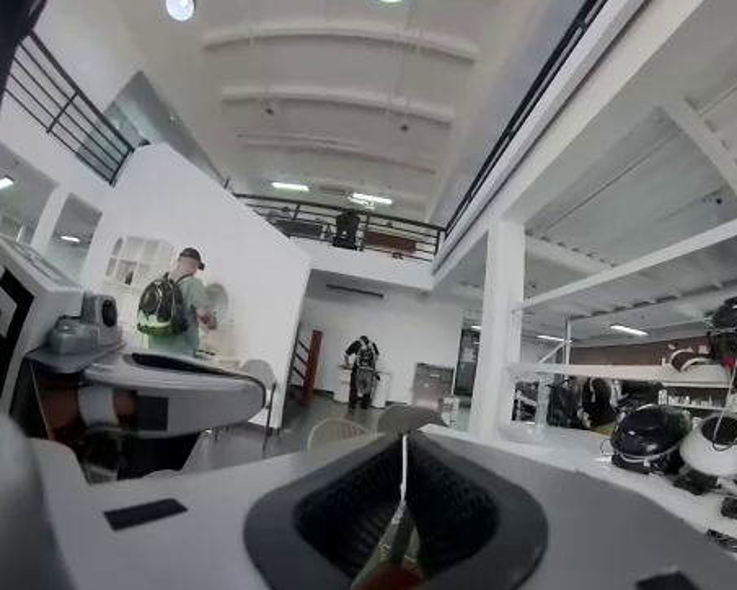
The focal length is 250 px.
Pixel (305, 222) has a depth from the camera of 462cm.
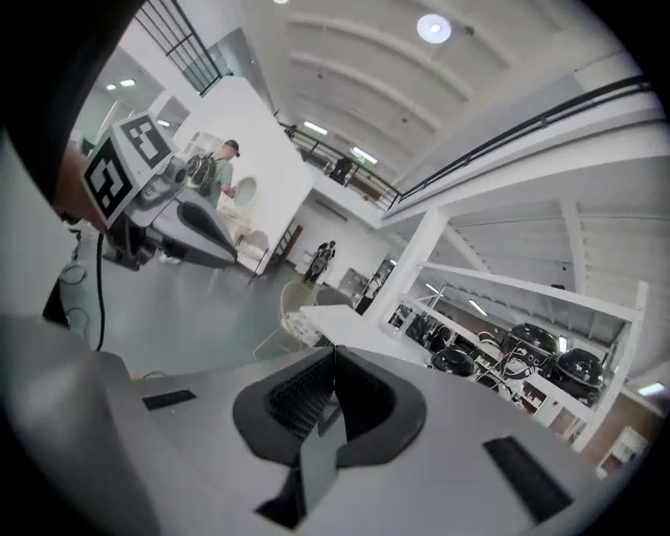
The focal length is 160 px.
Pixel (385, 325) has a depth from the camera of 171cm.
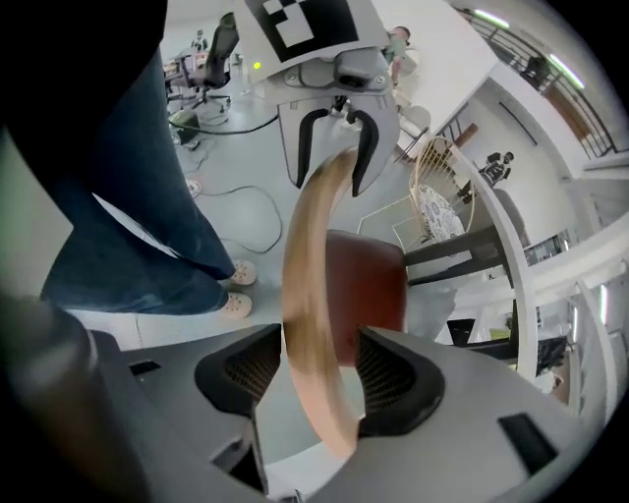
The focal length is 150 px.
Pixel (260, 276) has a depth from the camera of 77cm.
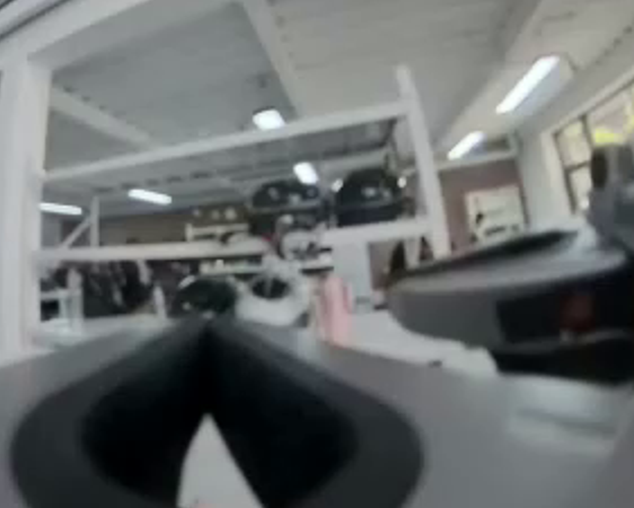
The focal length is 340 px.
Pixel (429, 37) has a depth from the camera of 243cm.
